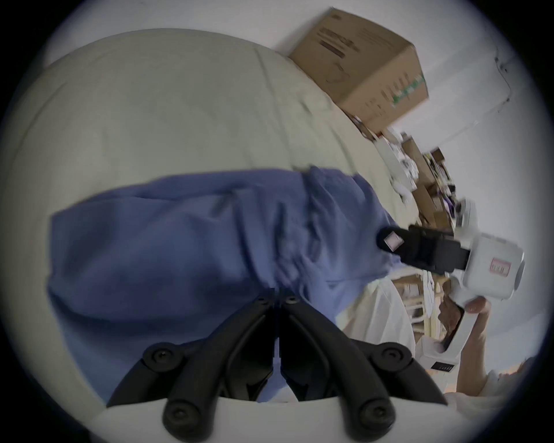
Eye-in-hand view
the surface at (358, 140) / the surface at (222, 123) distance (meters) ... 0.48
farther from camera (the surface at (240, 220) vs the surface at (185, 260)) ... surface at (240, 220)
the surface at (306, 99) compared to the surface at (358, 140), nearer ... surface at (306, 99)
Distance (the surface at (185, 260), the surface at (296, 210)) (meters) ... 0.12
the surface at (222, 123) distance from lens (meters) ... 0.18
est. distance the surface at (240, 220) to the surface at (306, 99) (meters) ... 0.43
